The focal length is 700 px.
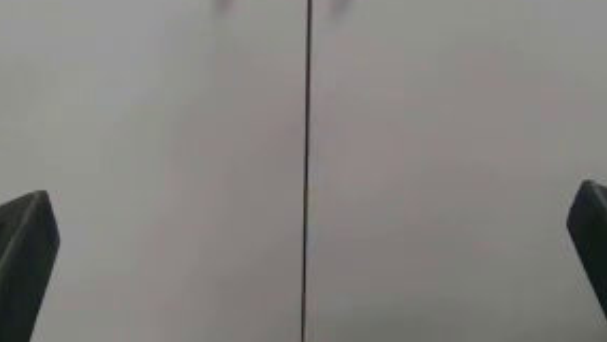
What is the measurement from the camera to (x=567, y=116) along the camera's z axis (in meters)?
0.533

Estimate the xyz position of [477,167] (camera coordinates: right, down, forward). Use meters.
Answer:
(0.135, -0.002, 0.559)

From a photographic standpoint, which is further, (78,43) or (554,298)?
(554,298)

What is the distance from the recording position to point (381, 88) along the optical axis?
1.673 ft

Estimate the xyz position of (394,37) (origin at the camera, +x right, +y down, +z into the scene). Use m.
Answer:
(0.060, -0.089, 0.486)

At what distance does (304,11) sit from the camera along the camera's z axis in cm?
47.1

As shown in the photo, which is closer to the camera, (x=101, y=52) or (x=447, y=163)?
(x=101, y=52)

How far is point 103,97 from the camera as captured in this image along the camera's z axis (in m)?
0.506

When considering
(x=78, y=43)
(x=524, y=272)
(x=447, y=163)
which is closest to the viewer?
(x=78, y=43)

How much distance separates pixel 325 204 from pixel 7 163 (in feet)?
0.841

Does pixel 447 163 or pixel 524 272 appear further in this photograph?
pixel 524 272

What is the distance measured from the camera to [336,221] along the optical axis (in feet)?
1.935

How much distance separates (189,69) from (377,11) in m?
0.134

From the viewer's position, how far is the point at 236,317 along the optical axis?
0.665 meters

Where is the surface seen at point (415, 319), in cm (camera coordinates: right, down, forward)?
(10.7, 14.4, 67.4)

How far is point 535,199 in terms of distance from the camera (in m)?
0.584

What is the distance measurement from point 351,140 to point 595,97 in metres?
0.178

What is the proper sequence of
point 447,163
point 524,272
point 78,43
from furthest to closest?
point 524,272, point 447,163, point 78,43

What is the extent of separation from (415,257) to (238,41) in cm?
25.8

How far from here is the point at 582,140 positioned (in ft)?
1.791

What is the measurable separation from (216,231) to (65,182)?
131 mm

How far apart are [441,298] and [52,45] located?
40.4cm

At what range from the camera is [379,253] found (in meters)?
0.615
